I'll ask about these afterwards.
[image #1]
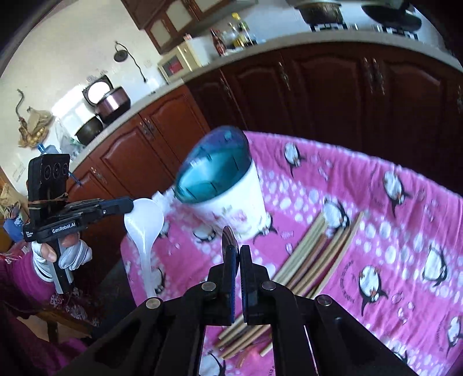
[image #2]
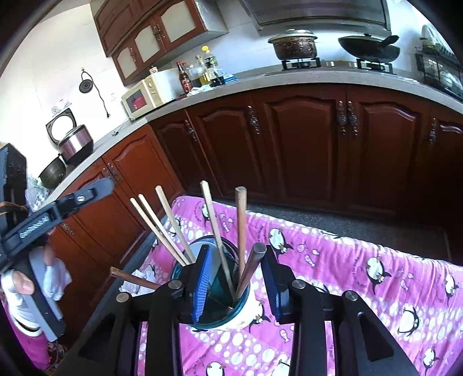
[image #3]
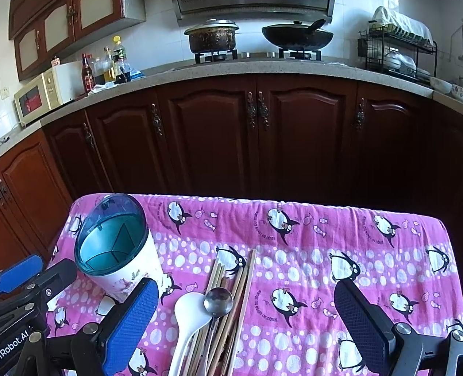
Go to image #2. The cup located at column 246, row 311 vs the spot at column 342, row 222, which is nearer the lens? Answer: cup located at column 246, row 311
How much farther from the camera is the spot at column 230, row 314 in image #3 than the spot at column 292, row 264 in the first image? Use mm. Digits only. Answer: 49
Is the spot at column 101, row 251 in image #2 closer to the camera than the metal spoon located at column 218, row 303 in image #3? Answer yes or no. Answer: No
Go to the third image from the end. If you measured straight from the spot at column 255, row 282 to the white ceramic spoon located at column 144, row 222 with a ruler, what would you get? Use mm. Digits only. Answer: 183
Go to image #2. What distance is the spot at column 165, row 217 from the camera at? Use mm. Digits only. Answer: 1363
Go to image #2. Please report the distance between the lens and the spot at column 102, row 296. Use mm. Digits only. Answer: 903
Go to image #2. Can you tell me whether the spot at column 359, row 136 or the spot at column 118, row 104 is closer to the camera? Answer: spot at column 359, row 136
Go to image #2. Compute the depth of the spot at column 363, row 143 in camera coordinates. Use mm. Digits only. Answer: 569
